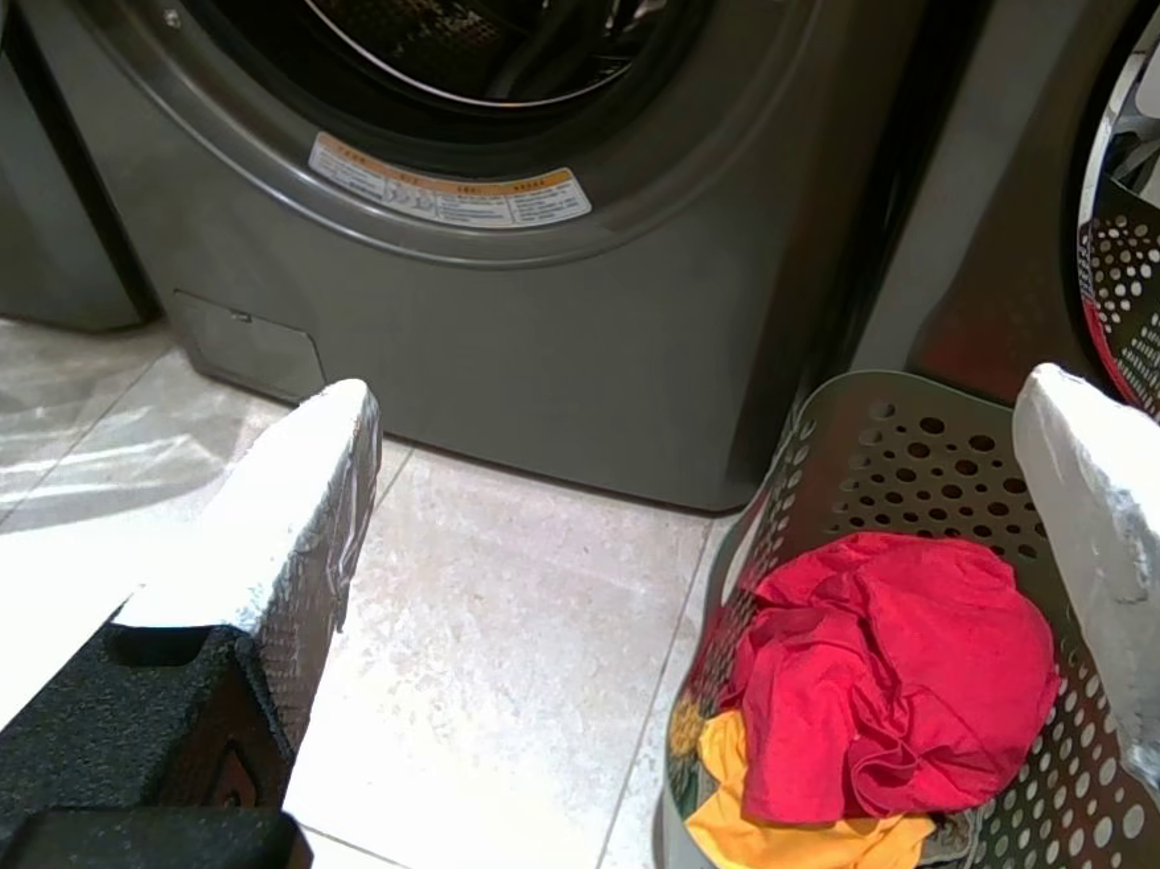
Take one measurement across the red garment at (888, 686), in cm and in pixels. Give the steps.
True size ≈ 22.5 cm
Edge pixels: (874, 532), (901, 812)
Size in the image = √((901 − 874)² + (812 − 532)²) = 281 px
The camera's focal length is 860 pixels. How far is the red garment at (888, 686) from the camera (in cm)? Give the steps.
Distance = focal length × true size ÷ size in the image = 860 × 22.5 ÷ 281 = 68.9 cm
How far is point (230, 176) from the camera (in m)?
0.702
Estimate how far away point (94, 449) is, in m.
0.895
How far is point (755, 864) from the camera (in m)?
0.633
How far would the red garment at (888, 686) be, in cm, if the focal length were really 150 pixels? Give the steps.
Distance = focal length × true size ÷ size in the image = 150 × 22.5 ÷ 281 = 12.0 cm
